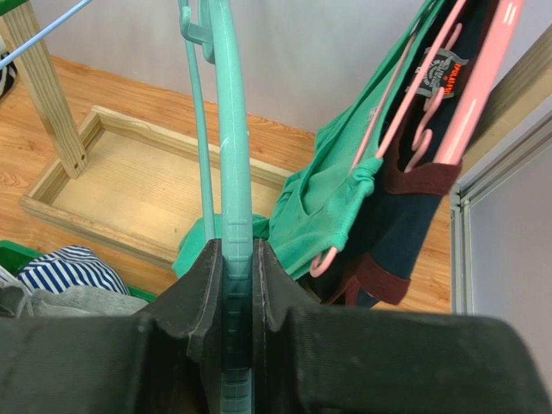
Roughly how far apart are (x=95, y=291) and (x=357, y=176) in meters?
0.326

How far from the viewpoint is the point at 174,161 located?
0.697 m

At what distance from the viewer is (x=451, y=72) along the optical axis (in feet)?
1.036

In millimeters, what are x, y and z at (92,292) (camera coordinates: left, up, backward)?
(209, -98, -402)

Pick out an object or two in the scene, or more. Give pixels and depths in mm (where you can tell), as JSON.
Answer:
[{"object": "pink hanger", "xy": [479, 86]}, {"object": "teal hanger", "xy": [233, 172]}, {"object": "dark garment", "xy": [407, 224], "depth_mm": 219}]

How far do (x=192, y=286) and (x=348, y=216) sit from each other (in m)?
0.153

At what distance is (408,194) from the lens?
0.221 metres

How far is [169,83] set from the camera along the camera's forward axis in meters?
0.780

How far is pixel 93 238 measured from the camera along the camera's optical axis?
1.871ft

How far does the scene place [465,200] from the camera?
830 mm

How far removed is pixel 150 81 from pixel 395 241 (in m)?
0.724

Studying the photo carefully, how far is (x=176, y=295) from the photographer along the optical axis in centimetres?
8.6

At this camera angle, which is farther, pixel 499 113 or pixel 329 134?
pixel 329 134

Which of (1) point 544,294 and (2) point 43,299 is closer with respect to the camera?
(2) point 43,299

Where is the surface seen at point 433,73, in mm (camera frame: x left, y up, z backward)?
(-129, 110, -320)

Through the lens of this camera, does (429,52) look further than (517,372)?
Yes

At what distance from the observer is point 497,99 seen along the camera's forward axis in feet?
1.122

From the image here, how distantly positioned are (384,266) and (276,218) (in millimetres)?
345
